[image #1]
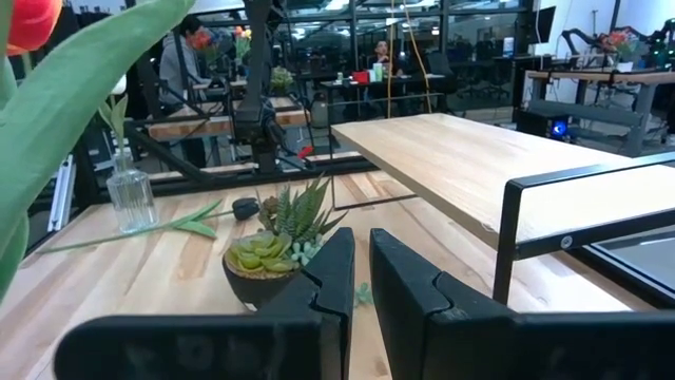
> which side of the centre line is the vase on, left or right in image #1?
left
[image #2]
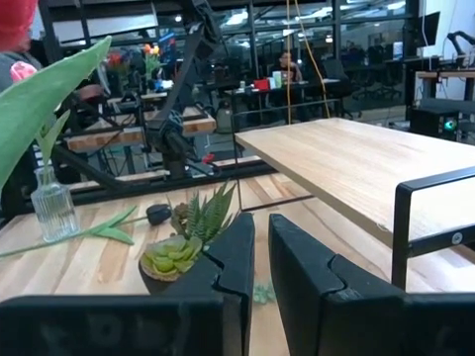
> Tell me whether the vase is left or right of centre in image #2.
left
